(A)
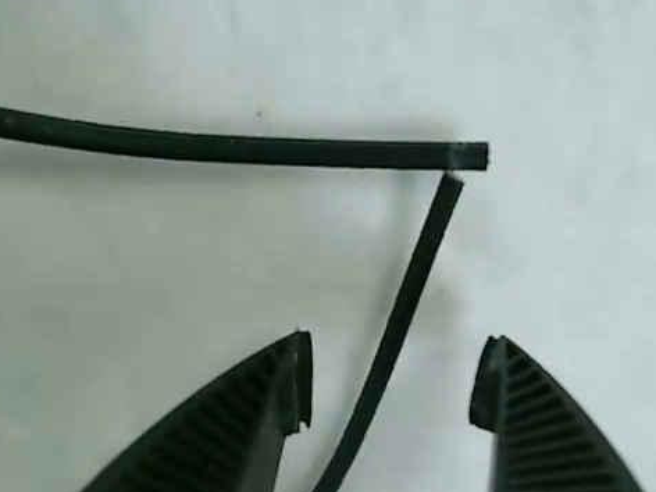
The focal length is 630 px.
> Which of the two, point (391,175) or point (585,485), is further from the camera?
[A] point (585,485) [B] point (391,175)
B
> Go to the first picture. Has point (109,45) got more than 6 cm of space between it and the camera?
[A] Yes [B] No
A
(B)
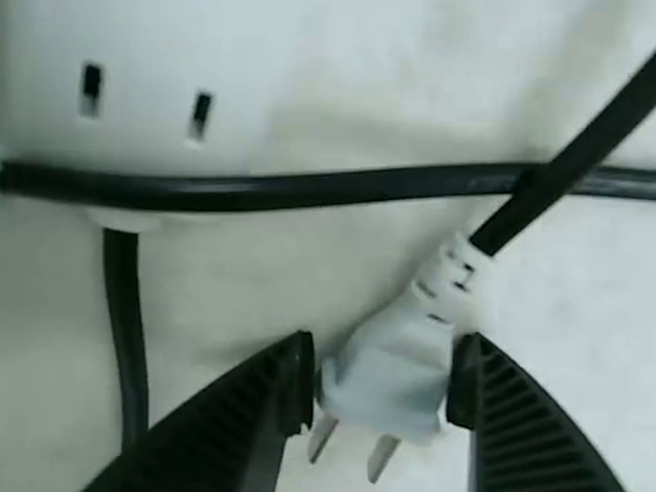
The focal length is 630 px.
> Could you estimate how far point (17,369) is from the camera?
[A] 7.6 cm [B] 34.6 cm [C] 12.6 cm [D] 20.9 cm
C
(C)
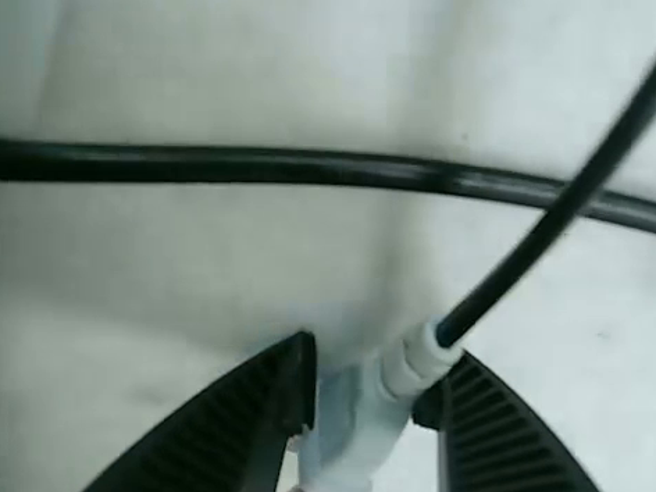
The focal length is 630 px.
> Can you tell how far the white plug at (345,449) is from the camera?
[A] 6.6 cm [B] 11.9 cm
B
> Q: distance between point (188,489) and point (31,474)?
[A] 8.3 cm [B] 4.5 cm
A
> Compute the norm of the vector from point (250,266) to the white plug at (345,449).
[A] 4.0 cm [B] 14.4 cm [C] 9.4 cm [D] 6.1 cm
A
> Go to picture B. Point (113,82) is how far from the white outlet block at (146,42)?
0.6 cm
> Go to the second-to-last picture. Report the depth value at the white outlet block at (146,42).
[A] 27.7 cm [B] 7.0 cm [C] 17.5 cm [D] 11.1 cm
B
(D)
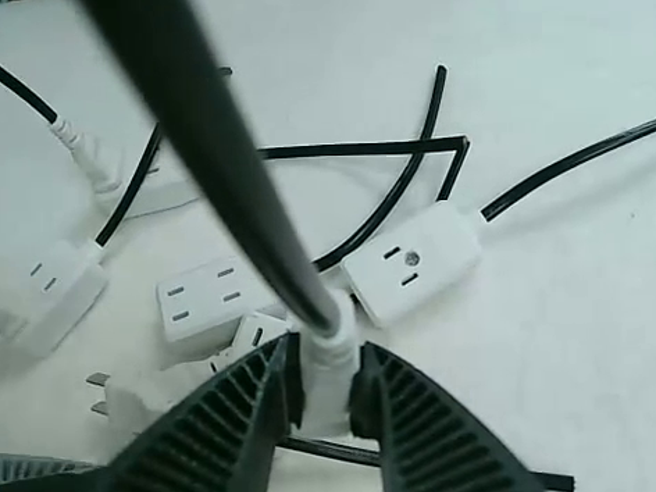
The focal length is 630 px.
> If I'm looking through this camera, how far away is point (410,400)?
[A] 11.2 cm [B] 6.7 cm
A
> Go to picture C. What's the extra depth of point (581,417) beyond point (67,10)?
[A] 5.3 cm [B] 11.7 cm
A
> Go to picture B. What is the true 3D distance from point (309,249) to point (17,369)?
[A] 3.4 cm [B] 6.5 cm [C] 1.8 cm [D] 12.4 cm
B
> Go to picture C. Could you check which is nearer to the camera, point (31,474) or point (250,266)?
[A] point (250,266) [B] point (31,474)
A
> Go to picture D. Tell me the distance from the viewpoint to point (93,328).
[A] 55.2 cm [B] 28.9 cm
B
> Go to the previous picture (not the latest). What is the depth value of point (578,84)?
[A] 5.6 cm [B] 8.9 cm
B
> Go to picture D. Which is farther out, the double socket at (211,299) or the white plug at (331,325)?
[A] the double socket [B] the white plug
A
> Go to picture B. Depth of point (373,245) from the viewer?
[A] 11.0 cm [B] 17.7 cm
A
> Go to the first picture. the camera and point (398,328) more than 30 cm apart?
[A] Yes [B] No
B
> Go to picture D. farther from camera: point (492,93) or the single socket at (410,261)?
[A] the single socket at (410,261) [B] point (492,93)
B
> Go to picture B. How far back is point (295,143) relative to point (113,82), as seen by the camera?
2.8 cm
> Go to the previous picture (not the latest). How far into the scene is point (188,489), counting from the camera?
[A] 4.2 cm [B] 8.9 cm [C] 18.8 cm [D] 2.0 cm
B
